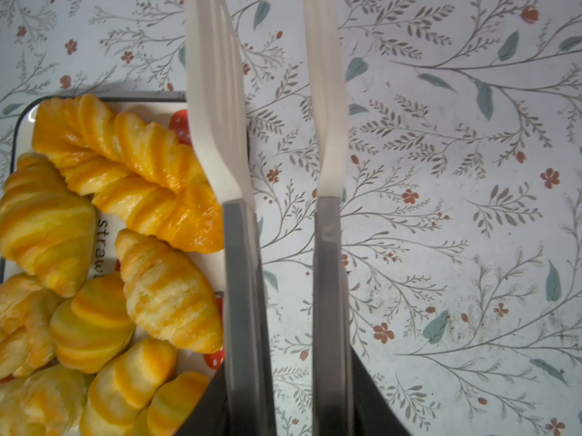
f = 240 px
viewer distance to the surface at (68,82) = 28.4 centimeters
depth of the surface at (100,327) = 22.6 centimeters
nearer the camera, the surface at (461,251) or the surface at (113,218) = the surface at (461,251)
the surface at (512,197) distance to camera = 23.0 centimeters
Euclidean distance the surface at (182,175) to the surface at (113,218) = 11.7 centimeters
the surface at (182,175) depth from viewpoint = 21.8 centimeters
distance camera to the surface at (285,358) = 24.7 centimeters
